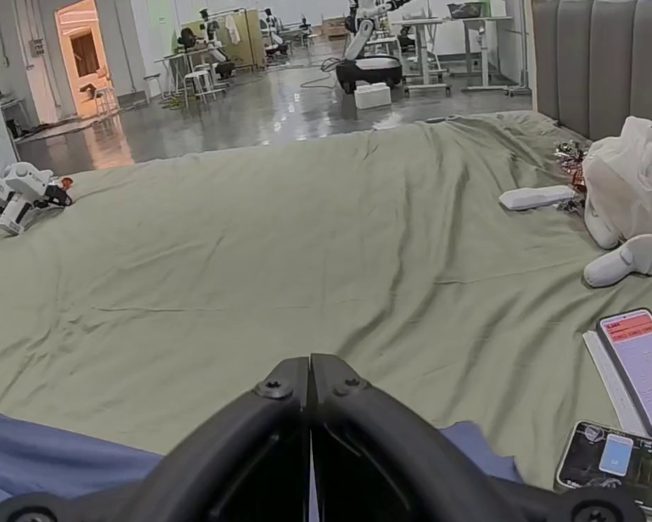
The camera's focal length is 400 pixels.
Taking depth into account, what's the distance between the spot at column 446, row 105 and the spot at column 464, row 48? 191.9 cm.
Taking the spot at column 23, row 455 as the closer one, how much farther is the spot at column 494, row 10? 263.2 cm.
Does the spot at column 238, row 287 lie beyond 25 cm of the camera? Yes.
